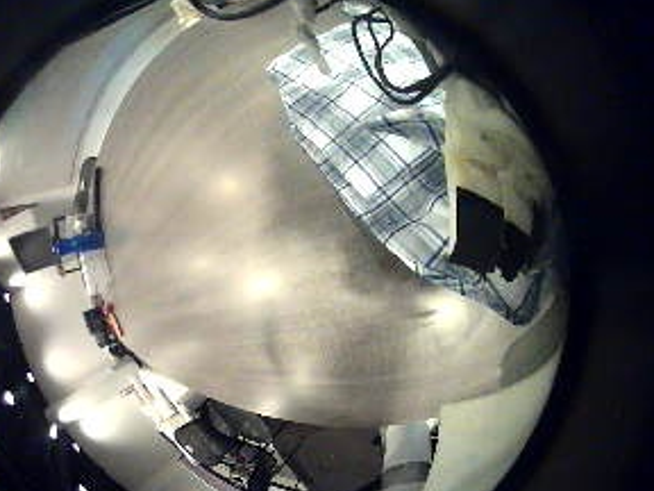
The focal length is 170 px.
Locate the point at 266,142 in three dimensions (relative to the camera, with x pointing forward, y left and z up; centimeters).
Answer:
(17.7, 5.9, 12.2)

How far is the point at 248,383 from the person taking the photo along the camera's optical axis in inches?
7.99

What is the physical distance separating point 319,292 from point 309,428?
195.4cm

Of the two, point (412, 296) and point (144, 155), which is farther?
point (144, 155)

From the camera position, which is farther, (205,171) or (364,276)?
(205,171)

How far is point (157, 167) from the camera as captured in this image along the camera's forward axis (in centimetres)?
21.1

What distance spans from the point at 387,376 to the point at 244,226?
0.818 ft

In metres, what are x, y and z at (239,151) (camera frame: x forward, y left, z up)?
(0.183, 0.096, 0.122)

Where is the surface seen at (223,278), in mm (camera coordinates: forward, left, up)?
(197, 137, -41)

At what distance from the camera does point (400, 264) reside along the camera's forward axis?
16.5cm

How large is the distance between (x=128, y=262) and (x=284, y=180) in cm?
50.7

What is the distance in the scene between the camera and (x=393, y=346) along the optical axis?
168 millimetres

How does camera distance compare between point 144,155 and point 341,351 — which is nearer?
point 341,351

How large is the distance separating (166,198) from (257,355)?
12.24 inches

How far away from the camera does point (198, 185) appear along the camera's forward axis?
19.5 centimetres

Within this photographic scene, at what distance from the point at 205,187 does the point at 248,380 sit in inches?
12.48

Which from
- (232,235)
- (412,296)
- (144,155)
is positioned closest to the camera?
(412,296)

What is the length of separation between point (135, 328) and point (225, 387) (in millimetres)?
480

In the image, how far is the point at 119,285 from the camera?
289 mm

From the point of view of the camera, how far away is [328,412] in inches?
7.18

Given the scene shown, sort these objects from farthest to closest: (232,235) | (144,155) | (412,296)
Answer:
(144,155), (232,235), (412,296)

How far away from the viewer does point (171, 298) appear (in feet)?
0.734

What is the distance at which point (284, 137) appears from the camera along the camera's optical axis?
17.4 centimetres
